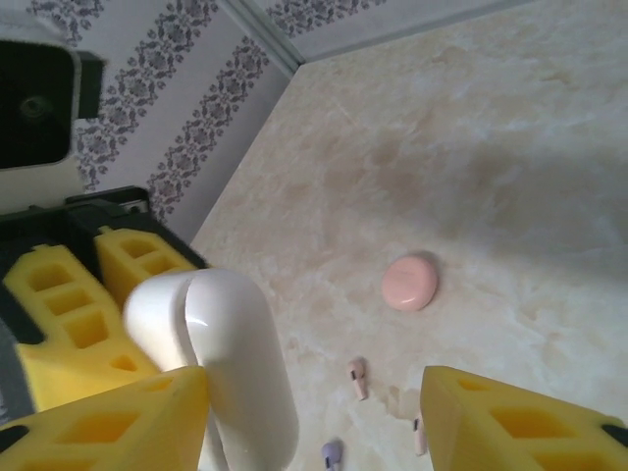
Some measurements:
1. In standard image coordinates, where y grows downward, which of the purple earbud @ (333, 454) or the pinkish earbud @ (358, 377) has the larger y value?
The purple earbud
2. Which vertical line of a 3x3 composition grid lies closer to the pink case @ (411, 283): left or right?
Right
